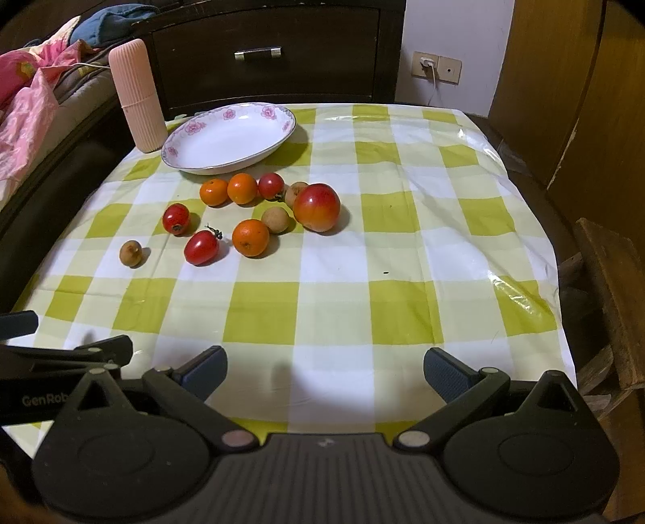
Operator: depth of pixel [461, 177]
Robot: Estimated at 12.8 in.
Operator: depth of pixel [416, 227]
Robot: Estimated at 11.1 in.
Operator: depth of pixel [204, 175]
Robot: Estimated at 13.4 in.
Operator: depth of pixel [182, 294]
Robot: Estimated at 9.5 in.
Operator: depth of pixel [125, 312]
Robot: Estimated at 9.0 in.
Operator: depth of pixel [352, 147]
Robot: Estimated at 14.5 in.
